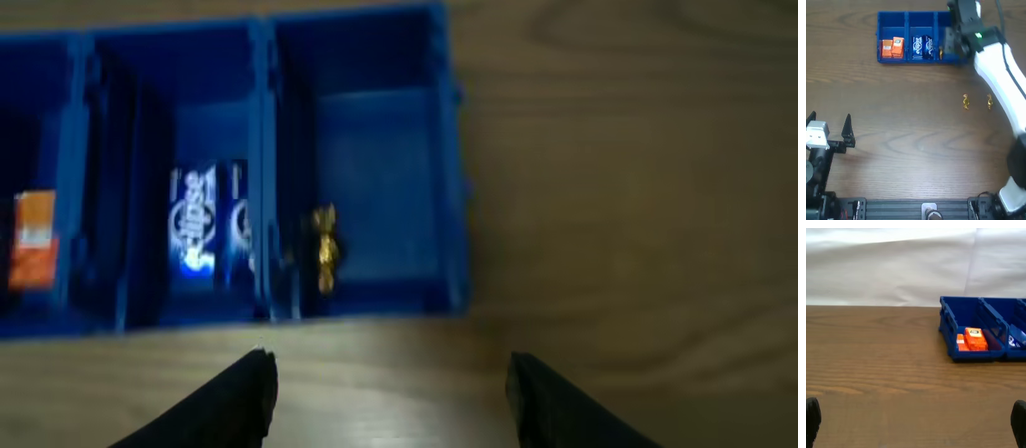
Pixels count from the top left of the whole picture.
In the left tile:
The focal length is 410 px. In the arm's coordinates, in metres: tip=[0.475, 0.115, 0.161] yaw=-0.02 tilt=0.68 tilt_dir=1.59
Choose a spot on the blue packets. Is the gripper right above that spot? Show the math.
Blue packets: pixel (205, 224)
Going straight down, the gripper lands at: (406, 321)
Error right in the image ≈ -0.126 m
Error up in the image ≈ 0.056 m
Image right, in the arm's axes = (cos(yaw), sin(yaw)) = (cos(-0.02), sin(-0.02)) = (1.000, -0.020)
Image up, in the arm's axes = (-sin(yaw), cos(yaw)) = (0.020, 1.000)
Move = error right · image right + error up · image up = -0.126 · (1.000, -0.020) + 0.056 · (0.020, 1.000) = (-0.125, 0.059) m
Goal = tip + move = (0.475, 0.115) + (-0.125, 0.059) = (0.350, 0.174) m
Distance to move = √((-0.125)² + 0.059²) = 0.138 m
Lined up (within 0.02 m)? 0.138 ≥ 0.02, so no
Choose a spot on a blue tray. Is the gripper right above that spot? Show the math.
Blue tray: pixel (452, 187)
Going straight down, the gripper lands at: (406, 321)
Error right in the image ≈ 0.022 m
Error up in the image ≈ 0.068 m
Image right, in the arm's axes = (cos(yaw), sin(yaw)) = (cos(-0.02), sin(-0.02)) = (1.000, -0.020)
Image up, in the arm's axes = (-sin(yaw), cos(yaw)) = (0.020, 1.000)
Move = error right · image right + error up · image up = 0.022 · (1.000, -0.020) + 0.068 · (0.020, 1.000) = (0.023, 0.068) m
Goal = tip + move = (0.475, 0.115) + (0.023, 0.068) = (0.498, 0.183) m
Distance to move = √(0.023² + 0.068²) = 0.072 m
Lined up (within 0.02 m)? 0.072 ≥ 0.02, so no
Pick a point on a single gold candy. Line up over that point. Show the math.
Single gold candy: pixel (325, 249)
Going straight down, the gripper lands at: (406, 321)
Error right in the image ≈ -0.053 m
Error up in the image ≈ 0.045 m
Image right, in the arm's axes = (cos(yaw), sin(yaw)) = (cos(-0.02), sin(-0.02)) = (1.000, -0.020)
Image up, in the arm's axes = (-sin(yaw), cos(yaw)) = (0.020, 1.000)
Move = error right · image right + error up · image up = -0.053 · (1.000, -0.020) + 0.045 · (0.020, 1.000) = (-0.052, 0.046) m
Goal = tip + move = (0.475, 0.115) + (-0.052, 0.046) = (0.423, 0.161) m
Distance to move = √((-0.052)² + 0.046²) = 0.069 m
Lined up already (within 0.02 m)? 0.069 ≥ 0.02, so no
